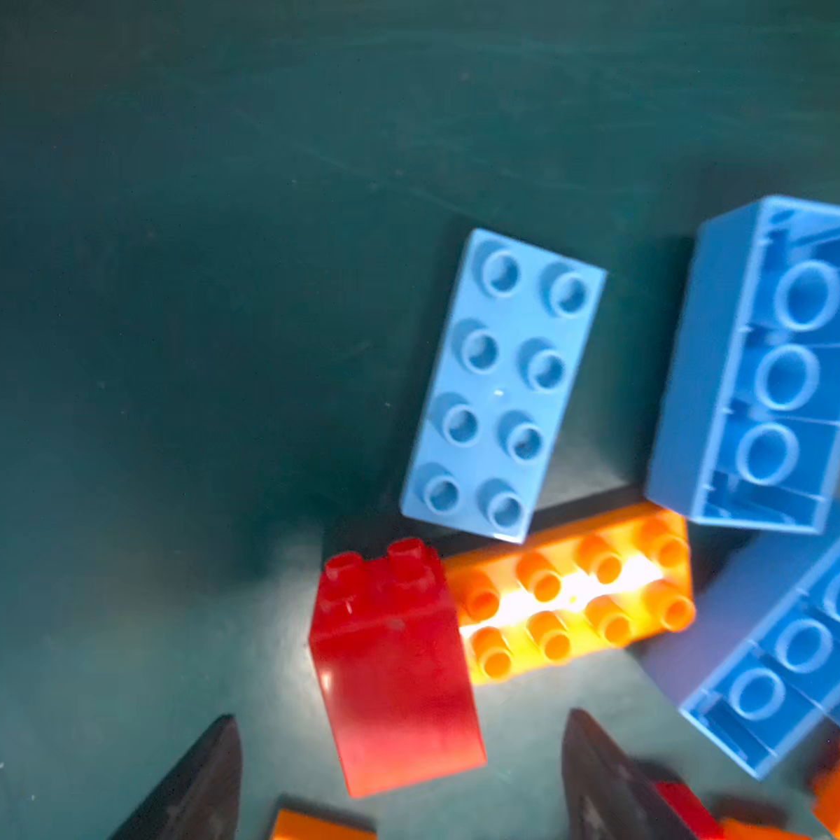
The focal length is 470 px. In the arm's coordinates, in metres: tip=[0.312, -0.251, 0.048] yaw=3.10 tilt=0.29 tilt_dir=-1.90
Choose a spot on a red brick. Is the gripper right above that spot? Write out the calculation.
Red brick: pixel (393, 677)
Going straight down, the gripper lands at: (400, 700)
Gap right in the picture ≈ -0.001 m
Gap up in the picture ≈ 0.005 m
Picture right, in the arm's axes = (cos(yaw), sin(yaw)) = (cos(3.10), sin(3.10)) = (-0.999, 0.042)
Picture up, in the arm's axes = (-sin(yaw), cos(yaw)) = (-0.042, -0.999)
Move = gap right * picture right + gap up * picture up = -0.001 * (-0.999, 0.042) + 0.005 * (-0.042, -0.999) = (0.001, -0.005) m
Target = tip + move = (0.312, -0.251) + (0.001, -0.005) = (0.313, -0.256) m
Distance to move = sqrt(0.001^2 + (-0.005)^2) = 0.005 m
Lined up (within 0.02 m)? 0.005 < 0.02, so yes
